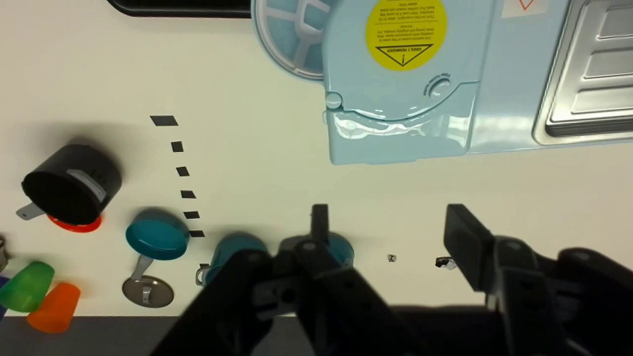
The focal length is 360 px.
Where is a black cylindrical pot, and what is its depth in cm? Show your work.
Pixel: (72, 186)
Edges: (48, 214), (99, 149)
Size in pixels = sqrt((99 - 48)**2 + (214 - 149)**2) = 83 px
Physical size ~ 12.7 cm
Depth = focal length * physical size / size in pixels = 360 * 12.7 / 83 = 55.1 cm
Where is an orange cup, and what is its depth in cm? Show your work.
Pixel: (54, 307)
Edges: (44, 298), (70, 321)
Size in pixels = sqrt((70 - 44)**2 + (321 - 298)**2) = 35 px
Physical size ~ 7.6 cm
Depth = focal length * physical size / size in pixels = 360 * 7.6 / 35 = 78.2 cm
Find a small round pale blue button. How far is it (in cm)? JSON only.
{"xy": [440, 89], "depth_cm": 32.4}
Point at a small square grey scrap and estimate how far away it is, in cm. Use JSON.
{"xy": [391, 258], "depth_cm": 77.4}
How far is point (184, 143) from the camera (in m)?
0.608
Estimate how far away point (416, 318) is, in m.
0.093
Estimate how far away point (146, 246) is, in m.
0.724
